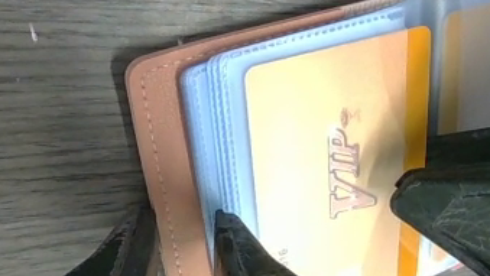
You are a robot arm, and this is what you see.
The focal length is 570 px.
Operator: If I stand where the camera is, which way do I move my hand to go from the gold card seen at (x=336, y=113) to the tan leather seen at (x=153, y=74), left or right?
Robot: left
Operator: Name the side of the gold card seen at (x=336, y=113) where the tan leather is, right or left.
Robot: left
